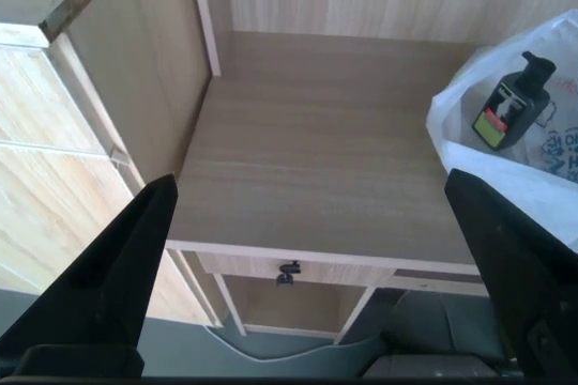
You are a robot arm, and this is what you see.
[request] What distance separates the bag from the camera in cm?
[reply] 38.0 centimetres
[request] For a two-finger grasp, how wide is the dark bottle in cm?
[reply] 6.6 centimetres
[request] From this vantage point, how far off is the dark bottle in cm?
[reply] 47.7 centimetres
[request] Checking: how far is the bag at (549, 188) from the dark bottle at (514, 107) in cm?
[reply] 15.2 centimetres
